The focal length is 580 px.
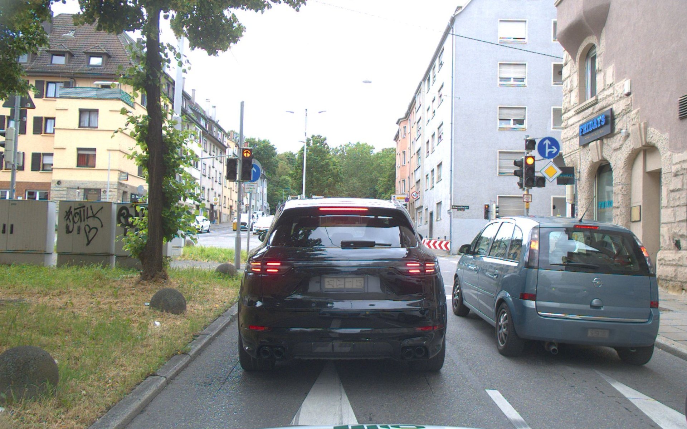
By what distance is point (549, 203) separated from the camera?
36.1 meters

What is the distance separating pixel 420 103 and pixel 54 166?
32.7m

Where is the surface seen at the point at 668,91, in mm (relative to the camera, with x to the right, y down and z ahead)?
(6860, -2448, 12413)

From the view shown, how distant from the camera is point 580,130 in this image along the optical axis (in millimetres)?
16805

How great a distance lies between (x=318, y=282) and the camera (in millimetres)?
4772

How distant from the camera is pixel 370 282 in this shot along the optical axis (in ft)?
15.9

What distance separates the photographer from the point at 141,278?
1008 cm

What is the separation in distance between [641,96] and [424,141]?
37.2 m

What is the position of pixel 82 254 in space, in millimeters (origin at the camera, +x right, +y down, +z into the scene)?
(-5649, 876, 12254)

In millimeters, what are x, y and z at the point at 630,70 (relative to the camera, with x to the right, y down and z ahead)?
(6846, -3269, 14057)

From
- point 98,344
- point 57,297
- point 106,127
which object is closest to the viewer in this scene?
point 98,344

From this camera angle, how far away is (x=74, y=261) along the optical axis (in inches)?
483

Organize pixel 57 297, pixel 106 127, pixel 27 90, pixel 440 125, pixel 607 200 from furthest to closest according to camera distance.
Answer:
pixel 106 127 → pixel 440 125 → pixel 607 200 → pixel 27 90 → pixel 57 297

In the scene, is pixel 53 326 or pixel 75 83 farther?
pixel 75 83

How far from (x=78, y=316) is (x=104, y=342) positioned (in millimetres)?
1116

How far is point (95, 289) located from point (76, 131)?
4186cm

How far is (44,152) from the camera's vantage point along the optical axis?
1942 inches

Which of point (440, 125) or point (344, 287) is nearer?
point (344, 287)

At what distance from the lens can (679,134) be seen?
11952mm

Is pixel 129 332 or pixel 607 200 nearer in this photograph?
pixel 129 332

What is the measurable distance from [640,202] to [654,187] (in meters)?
0.45

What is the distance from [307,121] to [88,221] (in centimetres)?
3567

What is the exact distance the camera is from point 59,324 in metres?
6.22
